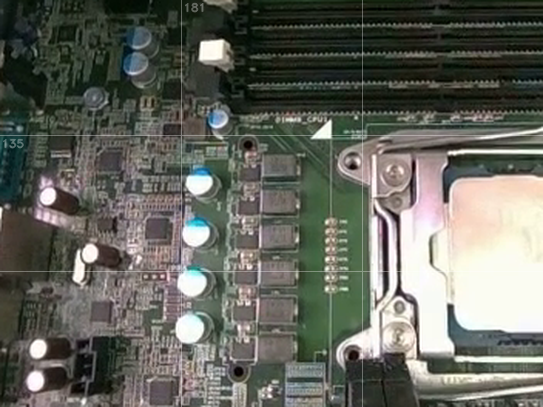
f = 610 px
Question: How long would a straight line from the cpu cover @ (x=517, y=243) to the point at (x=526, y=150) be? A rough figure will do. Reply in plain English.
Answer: 3 centimeters or so.

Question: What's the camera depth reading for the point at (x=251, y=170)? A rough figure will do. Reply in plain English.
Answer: Looks like 19 centimeters.

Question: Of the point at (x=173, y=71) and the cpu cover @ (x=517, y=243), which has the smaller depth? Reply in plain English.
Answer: The closer one is the cpu cover @ (x=517, y=243).

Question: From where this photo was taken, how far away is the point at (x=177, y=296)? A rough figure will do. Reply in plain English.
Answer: Roughly 18 centimeters from the viewpoint.

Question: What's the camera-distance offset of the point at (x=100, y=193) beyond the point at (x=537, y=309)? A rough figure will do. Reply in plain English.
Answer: By about 3 centimeters.

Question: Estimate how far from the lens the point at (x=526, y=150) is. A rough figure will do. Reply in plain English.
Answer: The camera is 17 centimeters from the point at (x=526, y=150).

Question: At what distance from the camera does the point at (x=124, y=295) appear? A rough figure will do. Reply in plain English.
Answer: Looks like 19 centimeters.

